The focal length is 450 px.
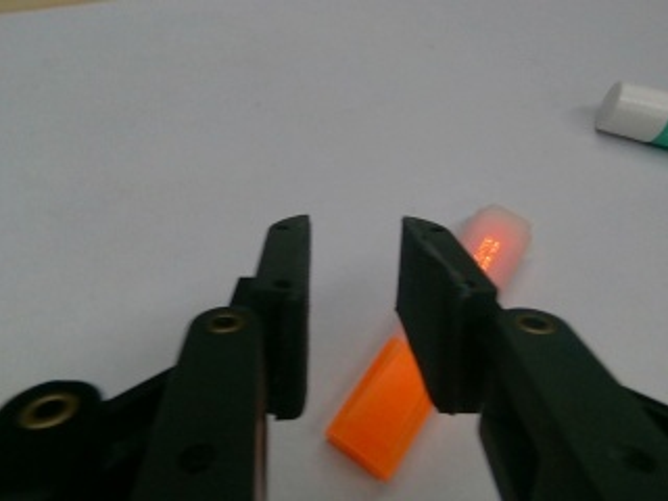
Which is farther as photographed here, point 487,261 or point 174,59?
point 174,59

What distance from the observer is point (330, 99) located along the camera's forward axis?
251 mm

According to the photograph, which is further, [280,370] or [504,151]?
[504,151]

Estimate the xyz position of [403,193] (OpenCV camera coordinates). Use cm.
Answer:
(3.3, -2.7, 21.4)

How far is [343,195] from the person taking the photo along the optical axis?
0.21 meters

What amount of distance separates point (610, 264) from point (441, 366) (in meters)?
0.15

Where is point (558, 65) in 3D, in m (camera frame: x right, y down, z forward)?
(0.140, -0.115, 0.283)

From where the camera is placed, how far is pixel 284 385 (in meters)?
0.08

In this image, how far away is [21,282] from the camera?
174 mm

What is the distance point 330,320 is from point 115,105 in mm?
168

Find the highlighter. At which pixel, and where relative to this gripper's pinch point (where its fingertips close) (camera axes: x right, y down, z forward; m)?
(385,416), offset (0.009, 0.045, 0.029)

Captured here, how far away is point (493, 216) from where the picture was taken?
0.19 metres

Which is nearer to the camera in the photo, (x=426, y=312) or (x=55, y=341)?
(x=426, y=312)

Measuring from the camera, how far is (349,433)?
0.460 ft

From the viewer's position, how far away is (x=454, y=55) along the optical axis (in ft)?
0.93

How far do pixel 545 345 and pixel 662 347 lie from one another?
0.14 metres

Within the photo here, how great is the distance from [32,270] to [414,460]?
16.1cm

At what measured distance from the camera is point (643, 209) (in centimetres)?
21.7
